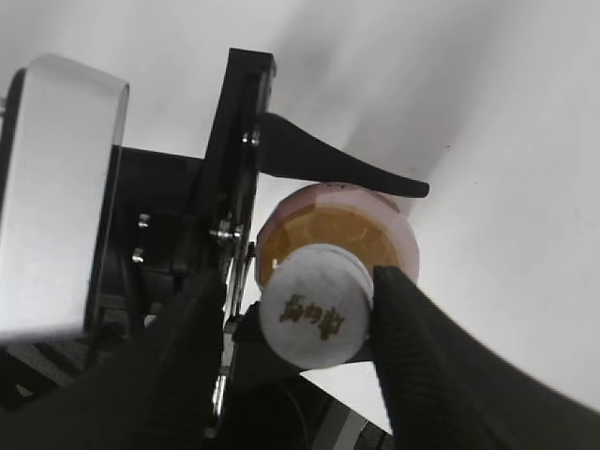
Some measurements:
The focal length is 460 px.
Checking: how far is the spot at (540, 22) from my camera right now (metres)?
0.292 metres
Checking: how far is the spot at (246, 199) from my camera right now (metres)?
0.190 metres
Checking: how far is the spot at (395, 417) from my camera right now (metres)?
0.101 metres
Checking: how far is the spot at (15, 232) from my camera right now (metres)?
0.105 metres
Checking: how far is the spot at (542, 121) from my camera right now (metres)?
0.300 metres
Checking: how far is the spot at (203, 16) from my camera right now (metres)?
0.334 metres
